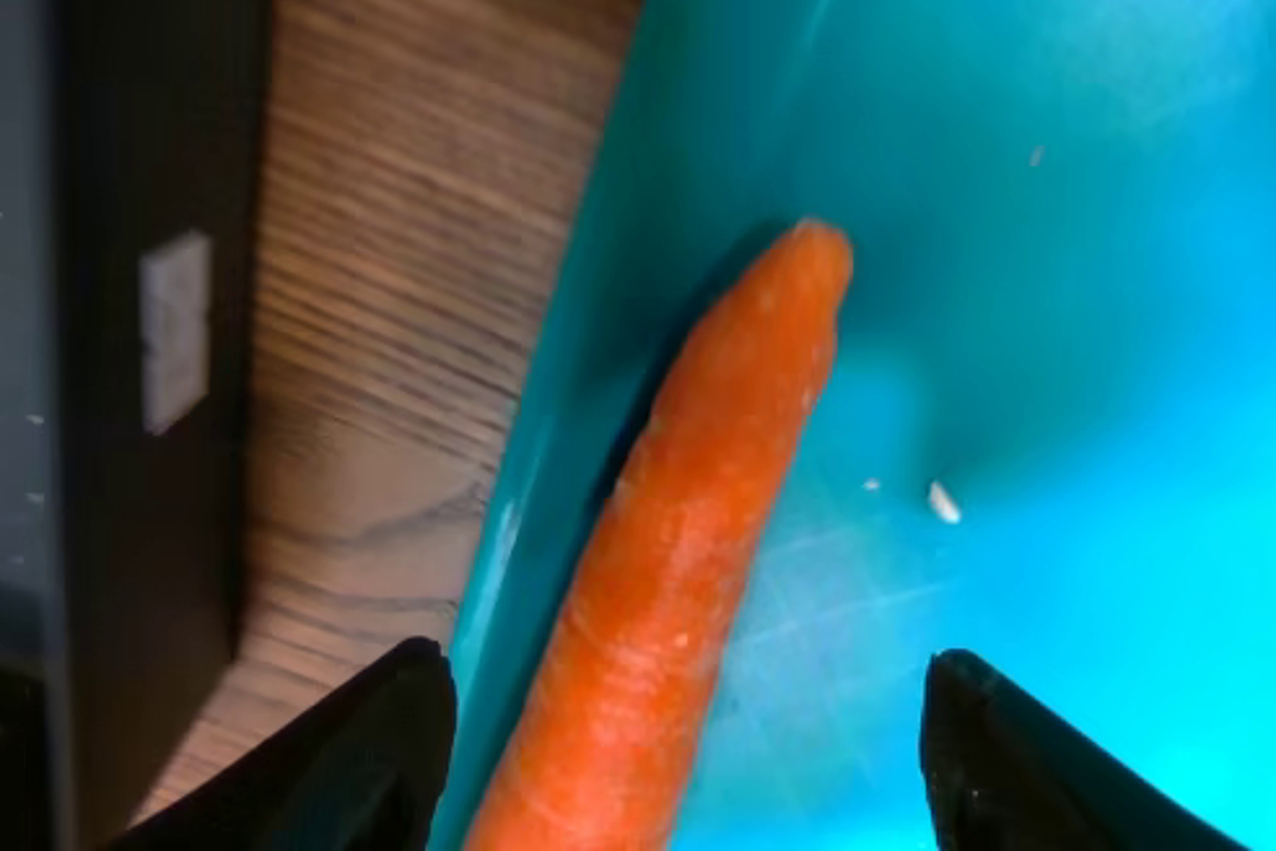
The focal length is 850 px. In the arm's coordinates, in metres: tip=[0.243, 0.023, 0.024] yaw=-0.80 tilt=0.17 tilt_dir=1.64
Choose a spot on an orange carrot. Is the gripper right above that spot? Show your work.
Orange carrot: at (592, 771)
Going straight down, the gripper lands at: (691, 636)
Gap right in the picture ~ -0.012 m
Gap up in the picture ~ -0.020 m
Picture right, in the arm's axes = (cos(yaw), sin(yaw)) = (cos(-0.80), sin(-0.80)) = (0.697, -0.717)
Picture up, in the arm's axes = (-sin(yaw), cos(yaw)) = (0.717, 0.697)
Move = gap right * picture right + gap up * picture up = -0.012 * (0.697, -0.717) + (-0.020) * (0.717, 0.697) = (-0.023, -0.005) m
Target = tip + move = (0.243, 0.023) + (-0.023, -0.005) = (0.220, 0.018) m
Length of the move = sqrt((-0.023)**2 + (-0.005)**2) = 0.024 m
Lined up (within 0.02 m)? 0.024 >= 0.02, so no
